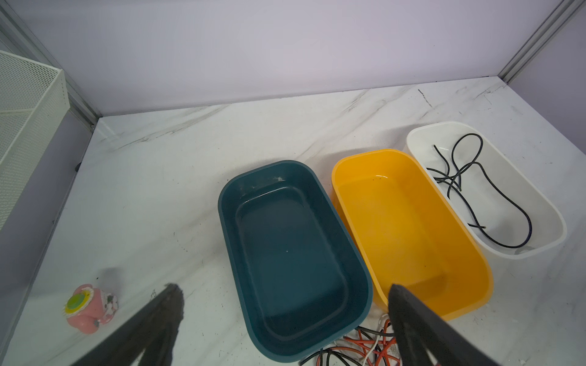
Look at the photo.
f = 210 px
Suppose the image is cut down the middle and the two halves trade places. Would the pink toy at [90, 309] then sit in the right-hand half?
Answer: yes
Suppose the photo fades out column by column, beginning on the left. Is the yellow tub at [420, 252] gone before the middle of the picture?
Answer: no
Is there more horizontal room between the pink toy at [90, 309] and the left edge of the photo than between it and the right edge?
Answer: no
